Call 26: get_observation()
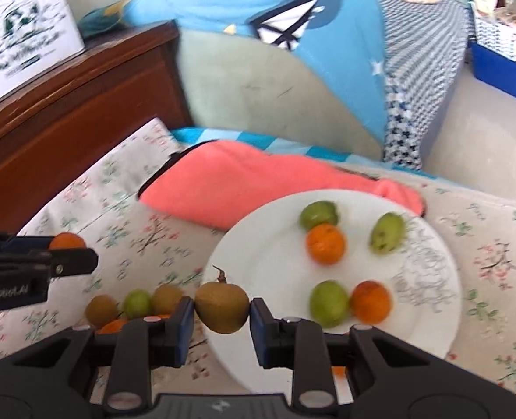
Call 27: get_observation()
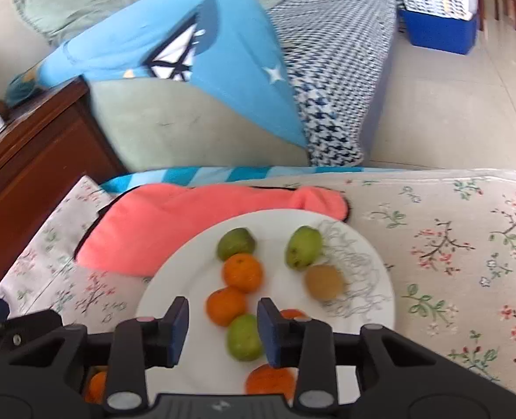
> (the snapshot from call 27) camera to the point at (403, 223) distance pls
27.5 cm
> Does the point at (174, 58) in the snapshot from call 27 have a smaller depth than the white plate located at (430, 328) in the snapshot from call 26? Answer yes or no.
no
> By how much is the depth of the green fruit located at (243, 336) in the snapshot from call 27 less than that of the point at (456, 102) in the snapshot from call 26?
96.2 cm
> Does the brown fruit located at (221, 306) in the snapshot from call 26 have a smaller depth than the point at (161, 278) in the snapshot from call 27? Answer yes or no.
yes
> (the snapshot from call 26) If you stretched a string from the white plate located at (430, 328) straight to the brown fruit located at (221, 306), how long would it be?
16.3 cm
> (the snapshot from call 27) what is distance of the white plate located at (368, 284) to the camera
22.7 cm
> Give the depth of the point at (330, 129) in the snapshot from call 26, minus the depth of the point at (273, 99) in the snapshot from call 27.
5.7 cm
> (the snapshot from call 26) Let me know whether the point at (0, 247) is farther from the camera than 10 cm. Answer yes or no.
yes
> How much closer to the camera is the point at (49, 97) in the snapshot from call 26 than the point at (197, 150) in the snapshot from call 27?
13.1 cm
